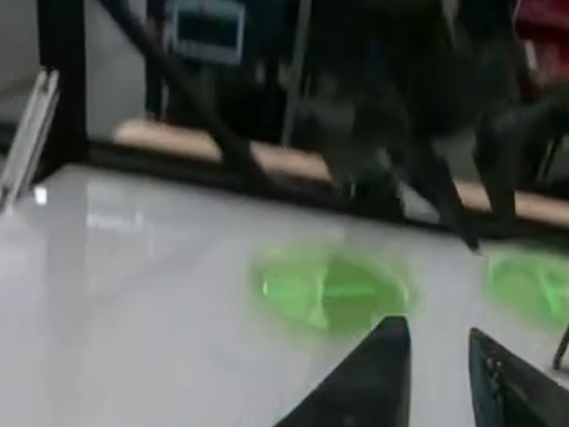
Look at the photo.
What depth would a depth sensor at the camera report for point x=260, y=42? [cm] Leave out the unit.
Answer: 250
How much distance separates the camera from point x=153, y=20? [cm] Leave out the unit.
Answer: 244
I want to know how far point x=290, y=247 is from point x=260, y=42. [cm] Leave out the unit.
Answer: 206
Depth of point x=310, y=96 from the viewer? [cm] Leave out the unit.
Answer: 280
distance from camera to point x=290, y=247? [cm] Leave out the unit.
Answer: 58
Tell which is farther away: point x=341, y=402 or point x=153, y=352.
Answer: point x=153, y=352
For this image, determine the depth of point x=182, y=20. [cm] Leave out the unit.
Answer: 240
